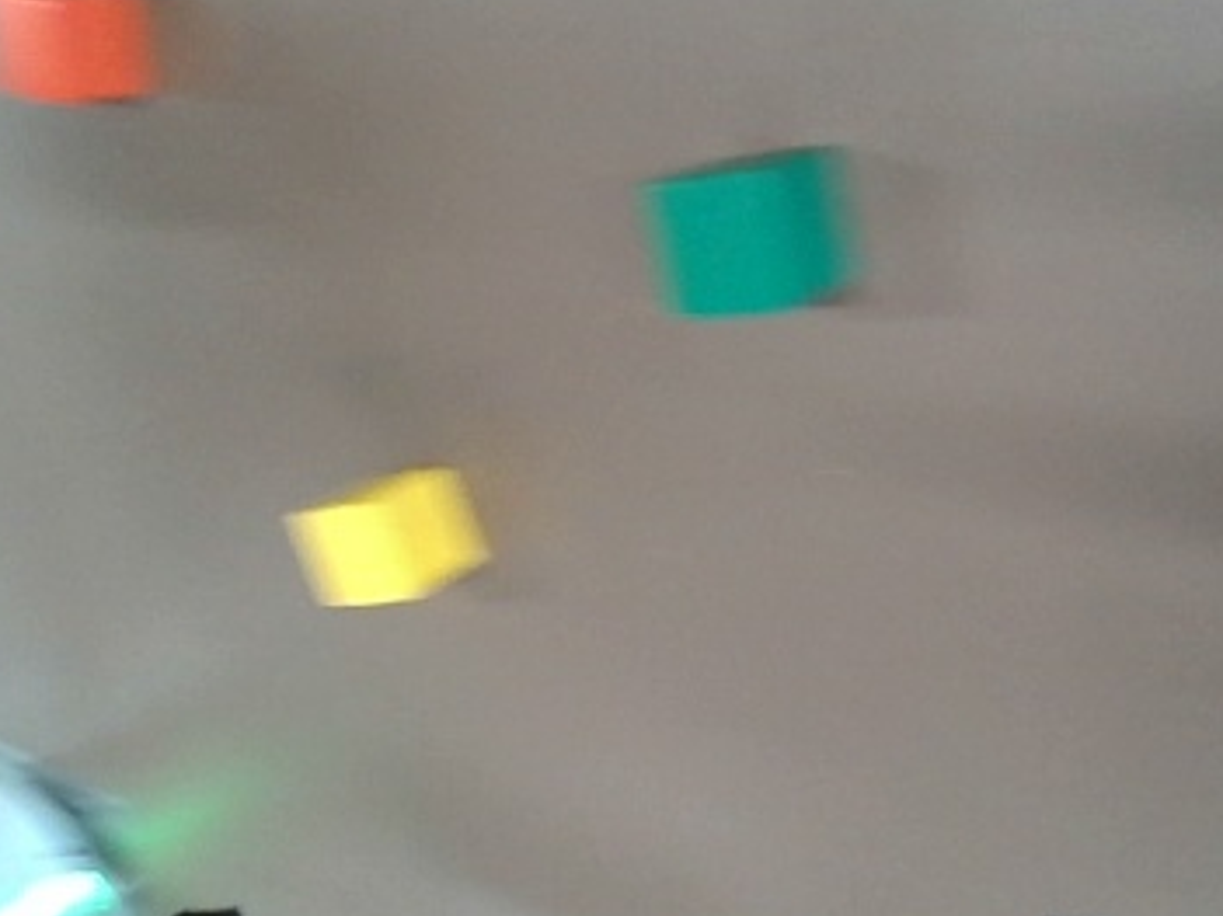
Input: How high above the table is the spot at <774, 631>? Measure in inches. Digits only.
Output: 0.0
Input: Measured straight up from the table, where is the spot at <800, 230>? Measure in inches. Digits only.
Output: 1.4
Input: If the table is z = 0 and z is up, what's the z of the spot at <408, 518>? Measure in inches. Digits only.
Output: 1.4
